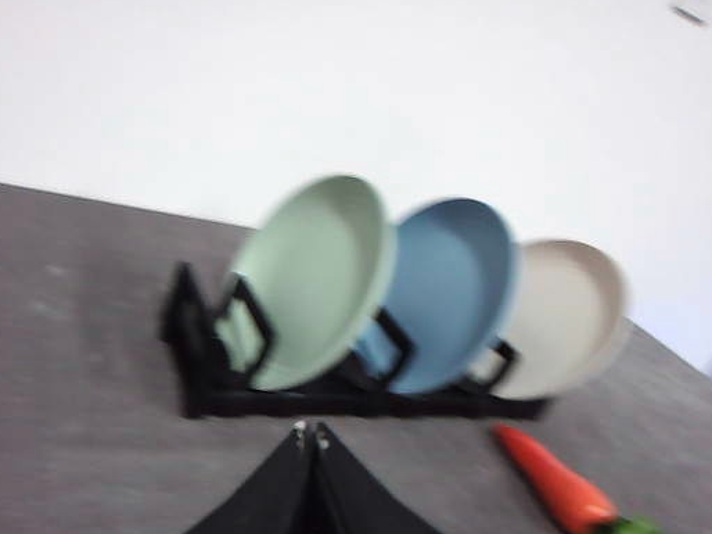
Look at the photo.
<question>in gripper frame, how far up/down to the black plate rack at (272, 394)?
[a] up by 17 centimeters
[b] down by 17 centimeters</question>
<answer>b</answer>
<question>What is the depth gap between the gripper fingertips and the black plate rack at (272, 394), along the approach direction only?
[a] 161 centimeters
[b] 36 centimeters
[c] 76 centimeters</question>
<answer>b</answer>
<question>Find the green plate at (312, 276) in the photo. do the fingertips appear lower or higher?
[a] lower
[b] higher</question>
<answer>a</answer>
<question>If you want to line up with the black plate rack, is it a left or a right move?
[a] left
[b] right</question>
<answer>a</answer>
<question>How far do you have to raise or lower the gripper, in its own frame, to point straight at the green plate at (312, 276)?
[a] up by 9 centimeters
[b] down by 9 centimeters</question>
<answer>b</answer>
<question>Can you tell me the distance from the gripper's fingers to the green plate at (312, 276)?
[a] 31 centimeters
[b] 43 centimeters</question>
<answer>b</answer>
